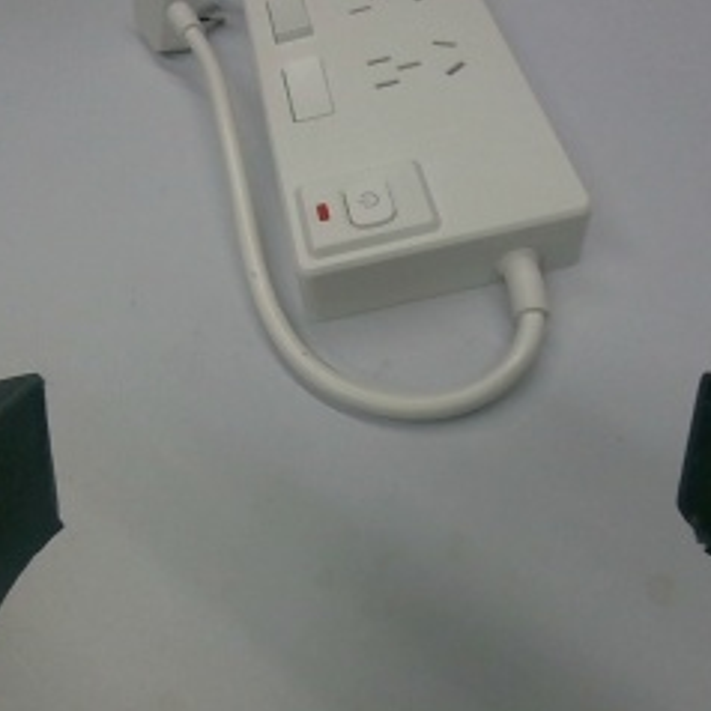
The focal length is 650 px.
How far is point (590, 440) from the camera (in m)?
0.171
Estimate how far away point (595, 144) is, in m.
0.221
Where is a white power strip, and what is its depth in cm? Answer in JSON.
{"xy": [428, 183], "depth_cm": 19.2}
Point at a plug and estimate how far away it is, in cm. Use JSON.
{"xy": [162, 37], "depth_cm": 27.4}
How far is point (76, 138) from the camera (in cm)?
26.9
